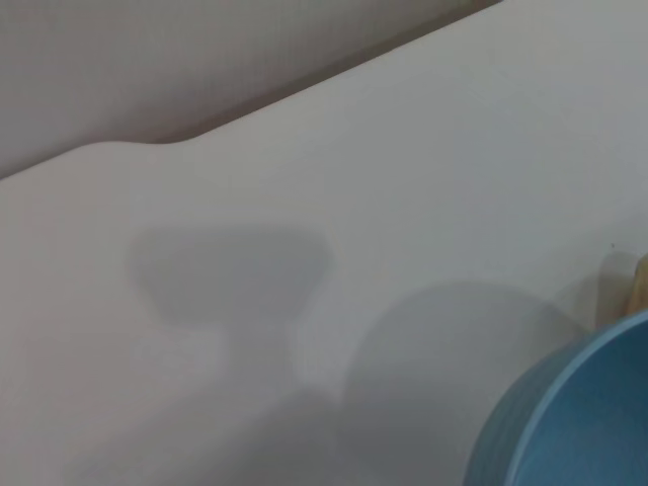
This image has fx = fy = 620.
Measure how far the surface at (403,95) and the surface at (196,211) are from each other.
[A] 6.0 inches
[B] 3.4 inches
=> A
From this vantage point, how far off is the surface at (465,247)?
[A] 13.9 inches
[B] 20.9 inches
[C] 31.4 inches
[D] 9.3 inches
=> A
Measure the surface at (595,232) to the surface at (465,247), straight line.
[A] 12.1 inches
[B] 7.7 inches
[C] 4.9 inches
[D] 3.1 inches
=> D
Given the surface at (15,465) and the surface at (595,232), return the one closer to the camera.
[A] the surface at (595,232)
[B] the surface at (15,465)
=> B
The surface at (415,277) to the surface at (15,465), how far?
[A] 2.8 inches
[B] 8.7 inches
[C] 4.9 inches
[D] 1.6 inches
=> B
Say the depth of the surface at (343,215).
[A] 14.1 inches
[B] 25.7 inches
[C] 46.6 inches
=> A
